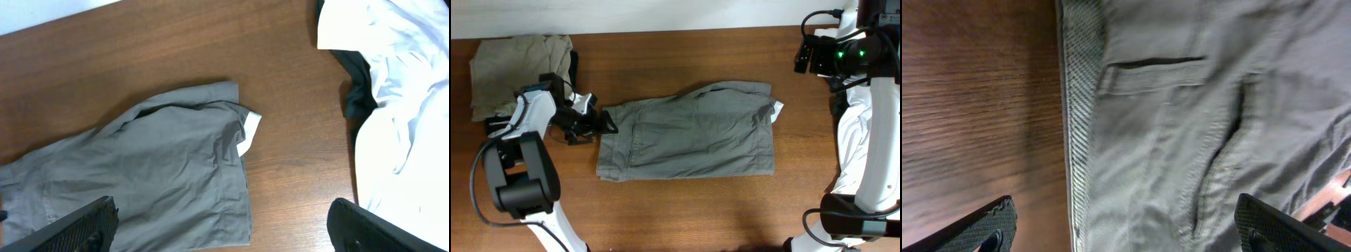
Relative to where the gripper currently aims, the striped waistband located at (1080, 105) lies 2.1 cm to the left and 3.3 cm up.
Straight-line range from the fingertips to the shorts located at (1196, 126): 8.8 cm.
